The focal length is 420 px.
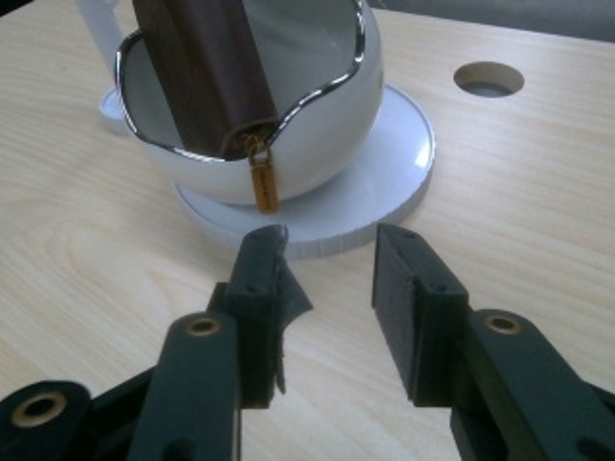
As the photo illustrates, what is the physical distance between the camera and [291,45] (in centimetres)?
25.9

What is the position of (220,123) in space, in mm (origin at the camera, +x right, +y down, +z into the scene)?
(-35, -42, 164)

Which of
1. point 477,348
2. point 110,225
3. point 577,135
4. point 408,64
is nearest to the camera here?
point 477,348

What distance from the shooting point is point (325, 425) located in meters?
0.17

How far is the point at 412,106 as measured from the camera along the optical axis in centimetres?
28.9

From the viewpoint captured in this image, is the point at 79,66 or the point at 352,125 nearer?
the point at 352,125

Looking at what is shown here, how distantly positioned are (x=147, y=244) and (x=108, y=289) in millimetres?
33

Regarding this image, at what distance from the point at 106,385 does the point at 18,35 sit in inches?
17.39

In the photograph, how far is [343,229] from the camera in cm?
22.4

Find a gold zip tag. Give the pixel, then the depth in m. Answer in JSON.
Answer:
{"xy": [264, 185], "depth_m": 0.182}

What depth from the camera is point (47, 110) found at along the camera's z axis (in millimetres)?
344

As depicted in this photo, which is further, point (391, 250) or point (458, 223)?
point (458, 223)

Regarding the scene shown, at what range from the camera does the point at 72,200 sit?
0.27 meters

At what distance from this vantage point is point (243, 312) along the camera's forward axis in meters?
0.07

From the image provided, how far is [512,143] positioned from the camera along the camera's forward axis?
27.6 centimetres

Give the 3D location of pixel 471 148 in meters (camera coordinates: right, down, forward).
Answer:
(0.107, -0.053, 0.276)

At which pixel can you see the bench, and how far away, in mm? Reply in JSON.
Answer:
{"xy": [489, 79], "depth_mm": 344}

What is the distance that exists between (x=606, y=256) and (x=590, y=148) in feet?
0.28
